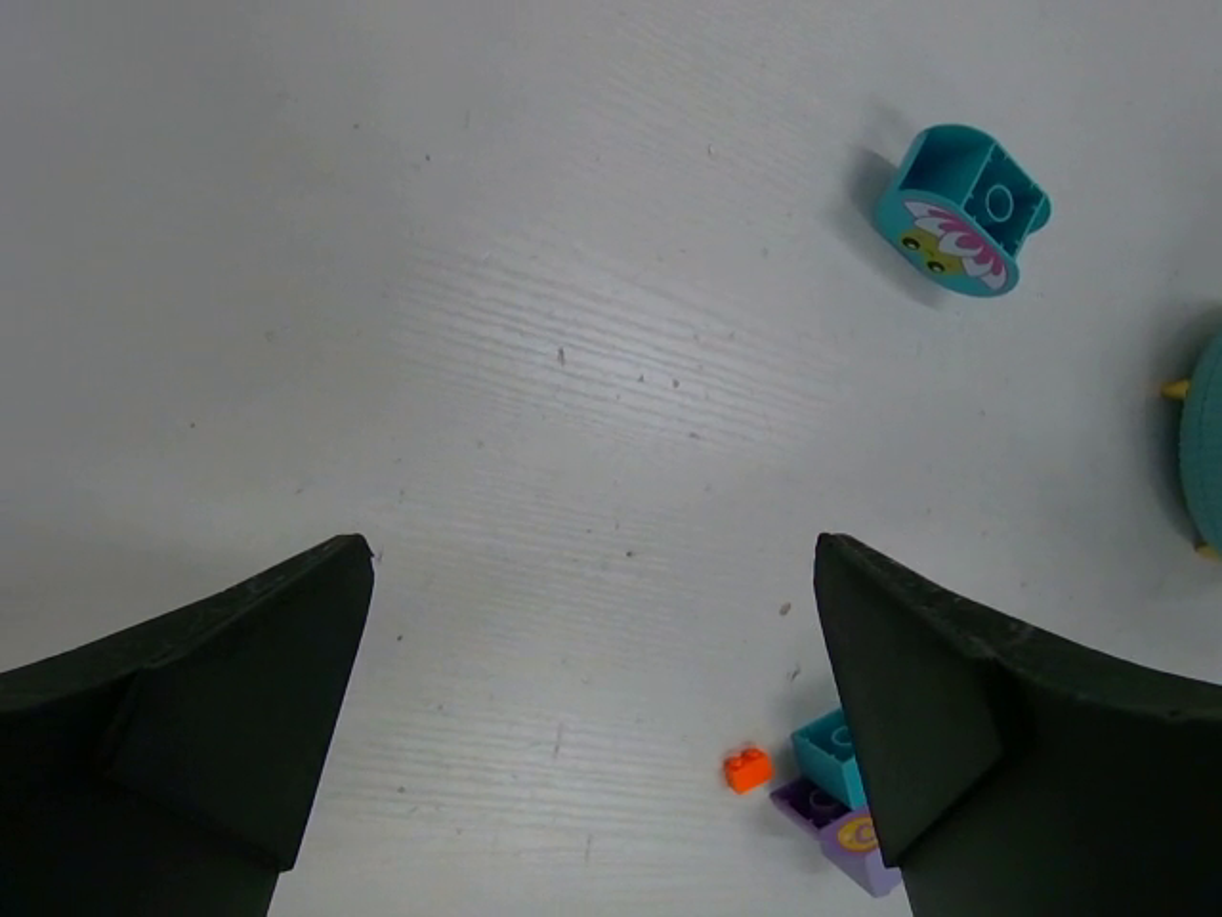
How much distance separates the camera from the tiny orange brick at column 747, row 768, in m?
About 0.282 m.
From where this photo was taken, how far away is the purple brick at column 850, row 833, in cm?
Maybe 27.0 cm.
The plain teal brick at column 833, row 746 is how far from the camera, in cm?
Roughly 28.3 cm.
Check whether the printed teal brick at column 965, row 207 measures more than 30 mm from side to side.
yes
